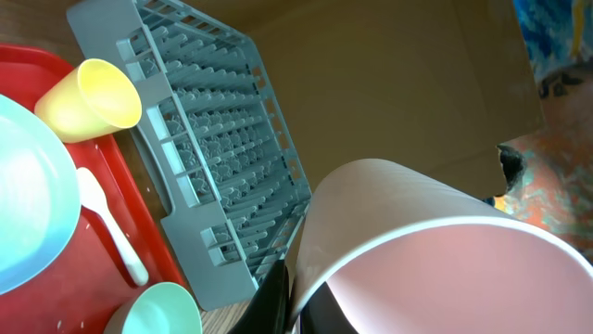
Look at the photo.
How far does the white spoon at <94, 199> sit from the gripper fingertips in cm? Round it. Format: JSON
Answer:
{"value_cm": 34}
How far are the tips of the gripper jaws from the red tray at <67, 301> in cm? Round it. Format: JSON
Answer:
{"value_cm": 31}
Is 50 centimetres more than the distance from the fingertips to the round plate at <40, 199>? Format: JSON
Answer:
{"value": true}
